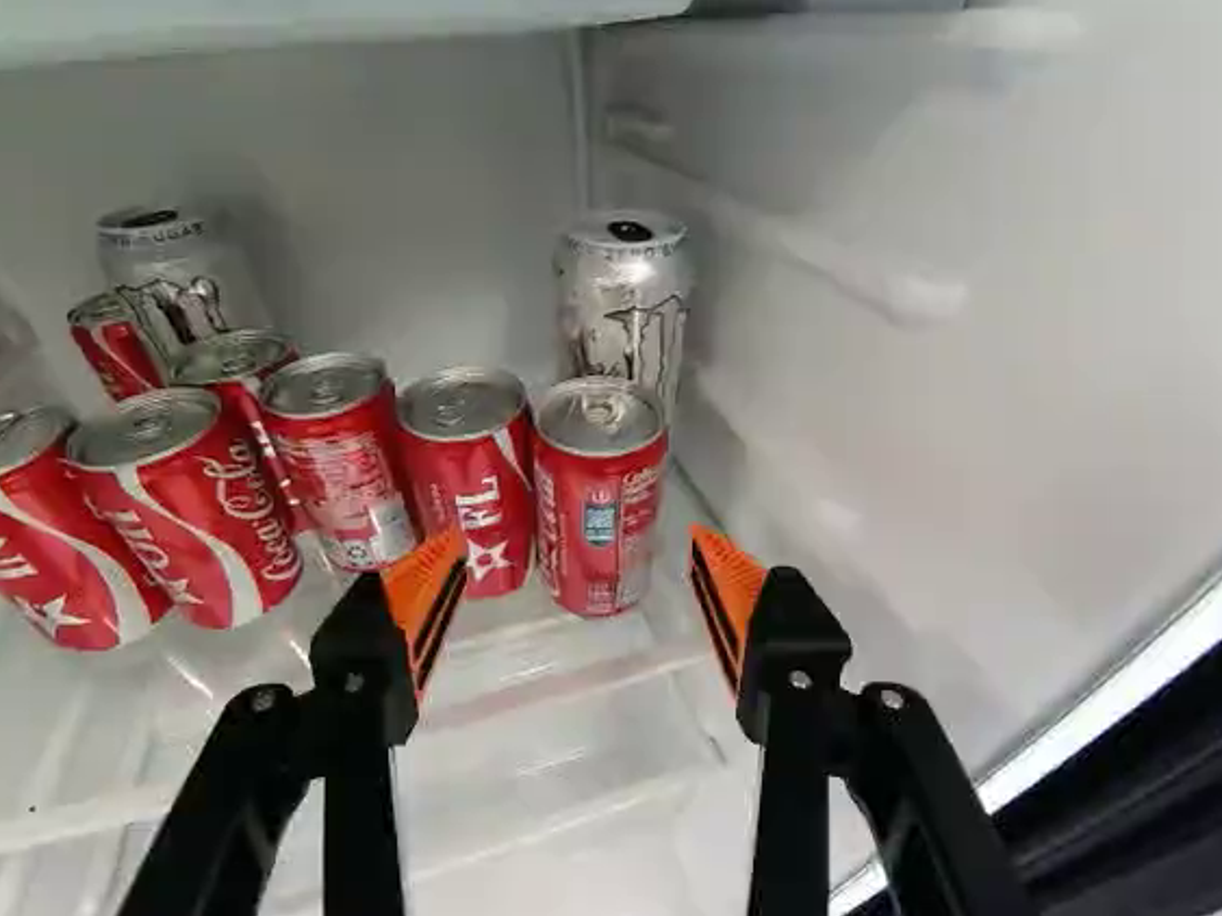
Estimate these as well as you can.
- How wide does the hand have to open to take the pale can located at 600,424?
- The breadth of the pale can located at 600,424 is about 1.9 inches.
